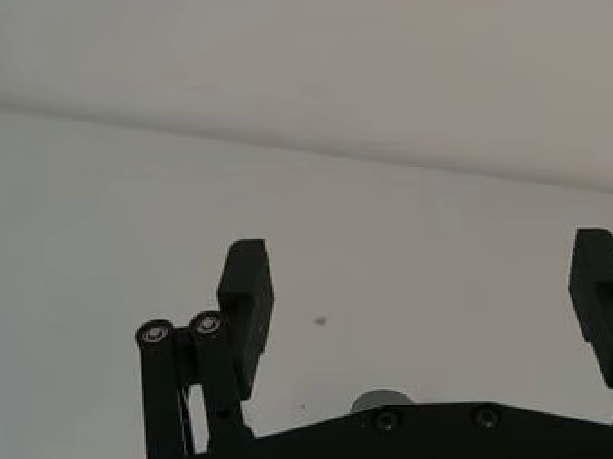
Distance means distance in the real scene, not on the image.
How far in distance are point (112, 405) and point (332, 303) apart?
110 mm

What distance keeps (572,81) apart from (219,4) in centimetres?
23.4

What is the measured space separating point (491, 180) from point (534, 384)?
15.9 centimetres

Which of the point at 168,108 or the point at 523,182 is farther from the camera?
the point at 168,108

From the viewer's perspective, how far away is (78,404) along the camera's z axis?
327 millimetres

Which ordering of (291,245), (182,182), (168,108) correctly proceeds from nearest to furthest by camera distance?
(291,245) → (182,182) → (168,108)

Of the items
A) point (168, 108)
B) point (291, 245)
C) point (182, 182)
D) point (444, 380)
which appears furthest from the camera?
point (168, 108)

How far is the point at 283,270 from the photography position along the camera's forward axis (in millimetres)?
384

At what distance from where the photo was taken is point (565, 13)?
0.381 meters

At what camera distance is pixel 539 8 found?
15.16 inches

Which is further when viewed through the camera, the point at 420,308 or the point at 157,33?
the point at 157,33

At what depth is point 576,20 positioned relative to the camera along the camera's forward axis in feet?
1.249

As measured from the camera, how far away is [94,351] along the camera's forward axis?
13.80 inches

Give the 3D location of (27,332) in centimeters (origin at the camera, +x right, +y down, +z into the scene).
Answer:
(-13.4, 4.9, 36.5)

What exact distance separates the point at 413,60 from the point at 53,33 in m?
0.275

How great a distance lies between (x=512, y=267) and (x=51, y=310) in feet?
0.772

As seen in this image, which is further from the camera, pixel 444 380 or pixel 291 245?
pixel 291 245

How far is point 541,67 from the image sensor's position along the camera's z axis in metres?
0.407

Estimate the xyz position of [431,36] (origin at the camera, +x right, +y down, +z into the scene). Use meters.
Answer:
(0.077, -0.119, 0.425)

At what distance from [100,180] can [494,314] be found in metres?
0.274

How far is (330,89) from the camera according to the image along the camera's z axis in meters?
0.481

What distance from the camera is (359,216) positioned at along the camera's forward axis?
0.415 m

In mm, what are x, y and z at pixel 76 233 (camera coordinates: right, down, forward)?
(-132, 1, 430)
